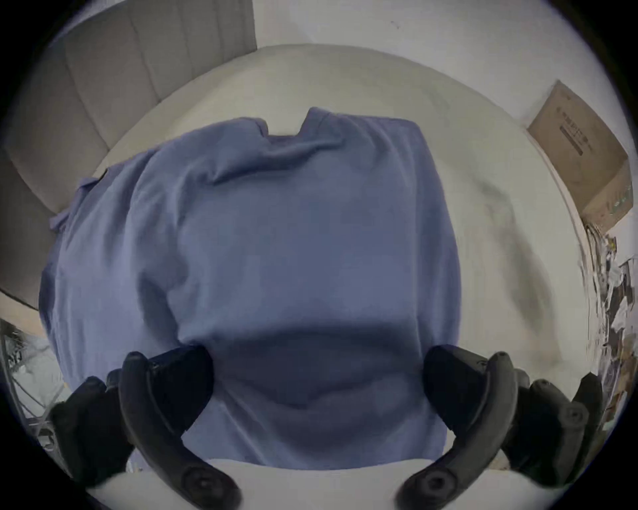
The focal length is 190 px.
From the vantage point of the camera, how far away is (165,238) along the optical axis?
88 mm

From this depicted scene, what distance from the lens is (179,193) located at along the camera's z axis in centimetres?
9.1

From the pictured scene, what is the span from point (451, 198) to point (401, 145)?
58mm

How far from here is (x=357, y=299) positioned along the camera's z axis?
8.8 cm

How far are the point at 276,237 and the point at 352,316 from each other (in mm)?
54

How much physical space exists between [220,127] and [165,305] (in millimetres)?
124

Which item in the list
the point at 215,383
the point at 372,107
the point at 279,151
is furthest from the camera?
the point at 372,107

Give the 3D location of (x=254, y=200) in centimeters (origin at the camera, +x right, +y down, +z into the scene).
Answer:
(-3.5, -3.0, 9.6)

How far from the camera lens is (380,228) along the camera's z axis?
9.7 centimetres

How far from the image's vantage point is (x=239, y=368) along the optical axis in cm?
7.9

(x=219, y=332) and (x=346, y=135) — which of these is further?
(x=346, y=135)

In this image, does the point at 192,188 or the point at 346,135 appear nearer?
the point at 192,188

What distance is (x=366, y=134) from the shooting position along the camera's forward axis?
0.381 ft

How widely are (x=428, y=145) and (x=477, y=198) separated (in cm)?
6.9

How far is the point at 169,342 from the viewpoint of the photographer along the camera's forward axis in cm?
7.8

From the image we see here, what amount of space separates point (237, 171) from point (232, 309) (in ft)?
0.256

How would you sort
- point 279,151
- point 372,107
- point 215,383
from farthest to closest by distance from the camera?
point 372,107, point 279,151, point 215,383

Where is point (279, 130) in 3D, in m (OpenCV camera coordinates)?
(-0.036, -0.111, 0.142)

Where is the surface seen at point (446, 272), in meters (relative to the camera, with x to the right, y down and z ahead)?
(0.078, 0.010, 0.099)

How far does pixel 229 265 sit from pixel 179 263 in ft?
0.109

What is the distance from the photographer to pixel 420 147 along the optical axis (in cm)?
12.3

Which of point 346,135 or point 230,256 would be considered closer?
point 230,256

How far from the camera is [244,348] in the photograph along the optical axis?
3.20 inches
